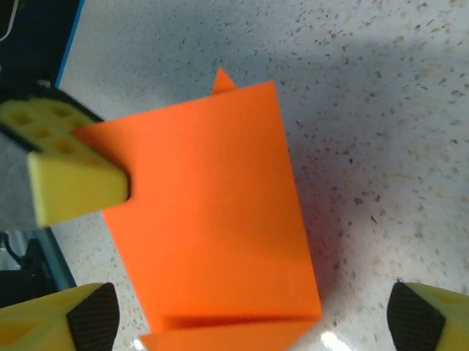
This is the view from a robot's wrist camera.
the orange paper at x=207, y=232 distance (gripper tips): 5.7 centimeters
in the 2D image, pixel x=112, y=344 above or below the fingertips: below
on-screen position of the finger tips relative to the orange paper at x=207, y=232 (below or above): below
